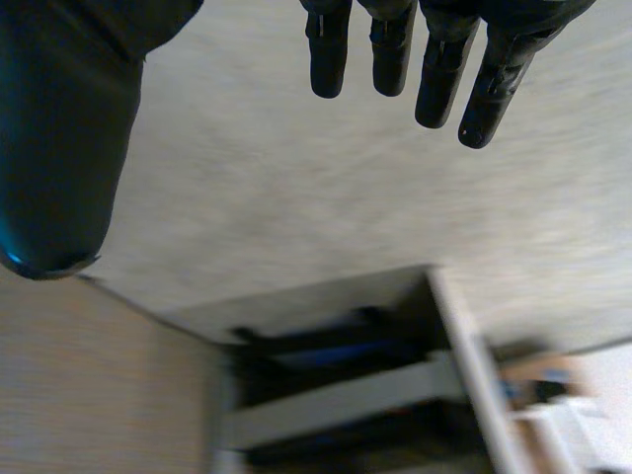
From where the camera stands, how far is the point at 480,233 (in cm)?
97.9

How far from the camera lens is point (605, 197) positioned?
900mm

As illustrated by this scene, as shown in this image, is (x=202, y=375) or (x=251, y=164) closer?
(x=251, y=164)

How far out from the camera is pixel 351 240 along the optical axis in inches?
37.56

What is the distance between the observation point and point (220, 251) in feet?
3.127

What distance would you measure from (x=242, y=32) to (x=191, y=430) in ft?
4.067

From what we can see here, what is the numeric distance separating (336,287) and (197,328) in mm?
493

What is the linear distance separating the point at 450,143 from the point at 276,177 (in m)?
0.342

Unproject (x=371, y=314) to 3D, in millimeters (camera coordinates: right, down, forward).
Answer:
(194, 264, 1276)

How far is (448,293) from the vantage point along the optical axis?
3.477ft

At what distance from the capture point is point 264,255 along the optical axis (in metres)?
0.978

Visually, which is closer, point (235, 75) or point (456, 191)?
point (235, 75)

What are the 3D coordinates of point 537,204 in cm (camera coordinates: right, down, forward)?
(53.1, -6.8, 91.2)

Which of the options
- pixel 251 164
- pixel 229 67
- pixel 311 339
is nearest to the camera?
pixel 229 67

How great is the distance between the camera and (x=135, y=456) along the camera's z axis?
1.073m

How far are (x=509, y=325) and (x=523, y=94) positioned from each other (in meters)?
1.031

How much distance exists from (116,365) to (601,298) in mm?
1557

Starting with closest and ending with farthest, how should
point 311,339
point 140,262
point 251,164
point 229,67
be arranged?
point 229,67
point 251,164
point 140,262
point 311,339

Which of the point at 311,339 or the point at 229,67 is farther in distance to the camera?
the point at 311,339

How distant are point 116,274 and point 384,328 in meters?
0.855

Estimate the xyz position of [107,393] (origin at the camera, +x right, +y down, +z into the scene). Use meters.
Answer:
(-0.551, 0.428, 1.035)

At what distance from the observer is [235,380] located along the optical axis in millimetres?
1494

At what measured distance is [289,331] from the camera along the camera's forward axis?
134.5 centimetres
